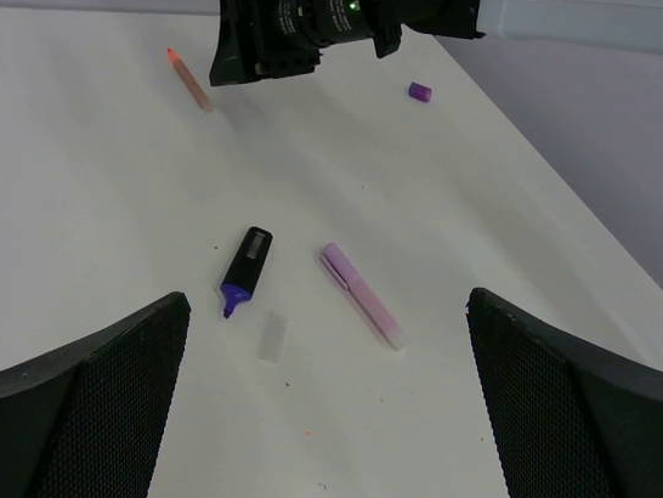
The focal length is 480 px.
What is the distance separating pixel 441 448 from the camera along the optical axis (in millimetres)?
394

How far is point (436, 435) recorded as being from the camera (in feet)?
1.313

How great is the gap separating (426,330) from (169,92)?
0.373 meters

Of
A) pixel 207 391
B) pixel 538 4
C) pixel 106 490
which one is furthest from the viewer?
pixel 207 391

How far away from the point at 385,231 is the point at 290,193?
110 mm

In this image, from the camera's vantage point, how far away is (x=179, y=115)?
0.503 m

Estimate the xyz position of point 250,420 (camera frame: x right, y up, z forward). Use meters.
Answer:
(-0.059, -0.126, 0.351)

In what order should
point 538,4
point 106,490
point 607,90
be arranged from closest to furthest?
point 106,490 → point 538,4 → point 607,90

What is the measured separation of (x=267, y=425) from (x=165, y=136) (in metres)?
0.301

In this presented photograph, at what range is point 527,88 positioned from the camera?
0.803 meters

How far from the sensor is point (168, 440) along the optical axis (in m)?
0.323

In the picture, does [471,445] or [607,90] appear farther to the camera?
[607,90]

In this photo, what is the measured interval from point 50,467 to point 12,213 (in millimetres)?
367

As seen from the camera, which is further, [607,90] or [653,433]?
[607,90]

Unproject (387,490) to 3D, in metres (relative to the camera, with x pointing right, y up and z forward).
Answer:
(0.042, -0.182, 0.359)

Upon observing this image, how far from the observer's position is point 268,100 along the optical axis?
57.3 cm

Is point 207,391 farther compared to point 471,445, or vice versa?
point 471,445

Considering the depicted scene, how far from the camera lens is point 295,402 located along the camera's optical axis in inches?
14.61

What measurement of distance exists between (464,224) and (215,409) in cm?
36.5

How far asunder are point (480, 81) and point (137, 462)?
90.0 cm

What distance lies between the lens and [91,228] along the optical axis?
392 millimetres

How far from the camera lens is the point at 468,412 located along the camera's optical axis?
16.70 inches

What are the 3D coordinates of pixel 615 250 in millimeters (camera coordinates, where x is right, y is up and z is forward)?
(398, -3, 664)
